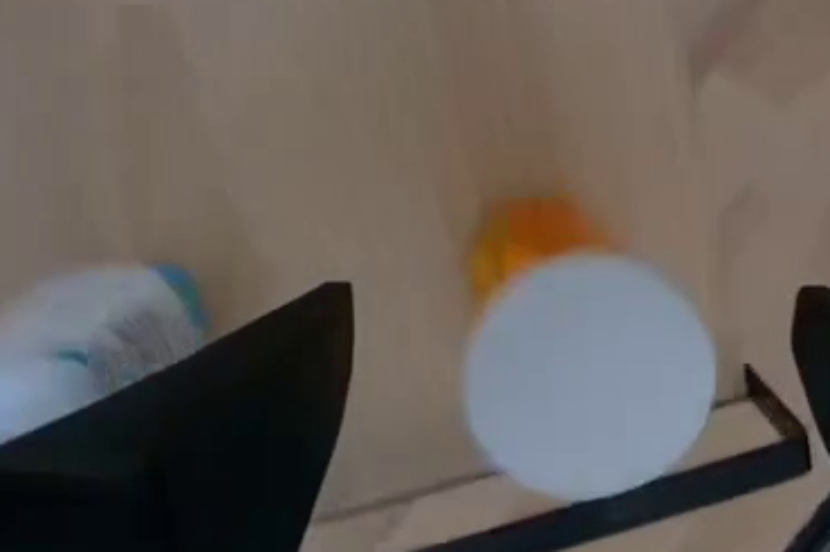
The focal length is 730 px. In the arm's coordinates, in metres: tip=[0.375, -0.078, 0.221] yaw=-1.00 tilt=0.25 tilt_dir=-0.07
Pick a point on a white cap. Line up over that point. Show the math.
White cap: at (584, 366)
Spot straight below the gripper: (568, 298)
Offset right in the image ≈ 0.002 m
Offset up in the image ≈ -0.013 m
Image right, in the arm's axes = (cos(yaw), sin(yaw)) = (cos(-1.00), sin(-1.00)) = (0.540, -0.841)
Image up, in the arm's axes = (-sin(yaw), cos(yaw)) = (0.841, 0.540)
Move = offset right · image right + offset up · image up = 0.002 · (0.540, -0.841) + (-0.013) · (0.841, 0.540) = (-0.010, -0.009) m
New position = tip + move = (0.375, -0.078) + (-0.010, -0.009) = (0.365, -0.087) m
Distance to move = √((-0.010)² + (-0.009)²) = 0.013 m
Lined up before moving (within 0.02 m)? 0.013 < 0.02, so yes
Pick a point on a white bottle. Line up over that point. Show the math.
White bottle: at (25, 348)
Spot straight below the gripper: (568, 298)
Offset right in the image ≈ -0.097 m
Offset up in the image ≈ -0.010 m
Image right, in the arm's axes = (cos(yaw), sin(yaw)) = (cos(-1.00), sin(-1.00)) = (0.540, -0.841)
Image up, in the arm's axes = (-sin(yaw), cos(yaw)) = (0.841, 0.540)
Move = offset right · image right + offset up · image up = -0.097 · (0.540, -0.841) + (-0.010) · (0.841, 0.540) = (-0.061, 0.076) m
New position = tip + move = (0.375, -0.078) + (-0.061, 0.076) = (0.314, -0.002) m
Distance to move = √((-0.061)² + 0.076²) = 0.097 m
Lined up before moving (within 0.02 m)? 0.097 ≥ 0.02, so no
